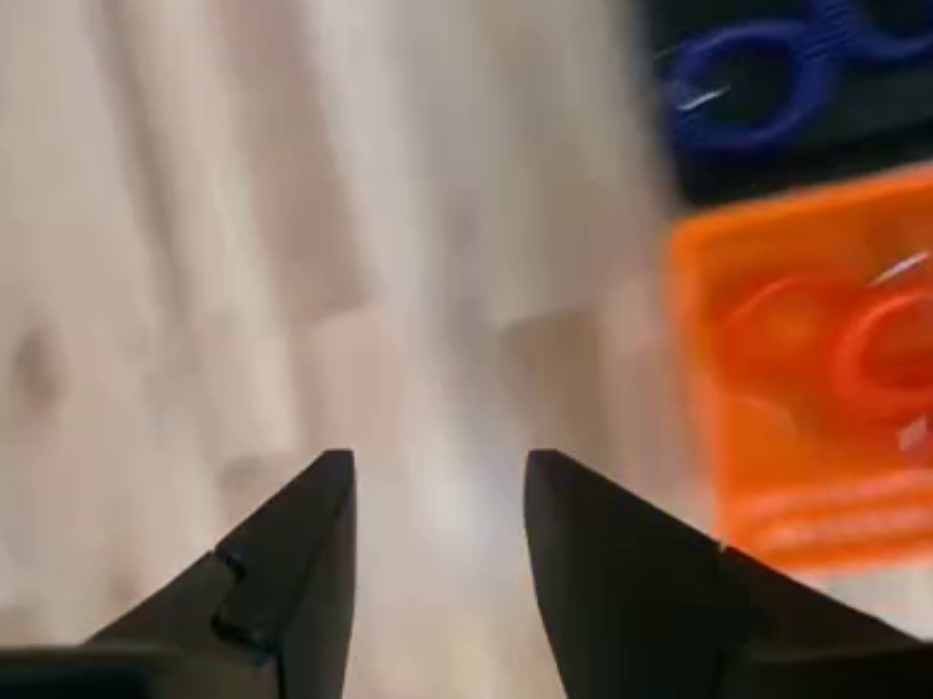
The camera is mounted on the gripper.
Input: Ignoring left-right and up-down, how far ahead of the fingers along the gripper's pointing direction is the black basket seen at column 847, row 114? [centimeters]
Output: 19 centimeters.
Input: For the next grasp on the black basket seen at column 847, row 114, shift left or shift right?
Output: Right.
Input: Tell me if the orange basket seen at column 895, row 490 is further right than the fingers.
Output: Yes.
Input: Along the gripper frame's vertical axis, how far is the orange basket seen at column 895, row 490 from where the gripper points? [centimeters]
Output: 9 centimeters down.
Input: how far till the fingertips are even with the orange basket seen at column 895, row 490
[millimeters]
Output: 141 millimeters.
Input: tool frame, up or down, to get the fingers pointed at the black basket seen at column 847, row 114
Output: Up.
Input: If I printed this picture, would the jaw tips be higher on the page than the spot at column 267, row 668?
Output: Yes.
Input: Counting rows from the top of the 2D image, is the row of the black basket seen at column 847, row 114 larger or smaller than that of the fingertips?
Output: Smaller.
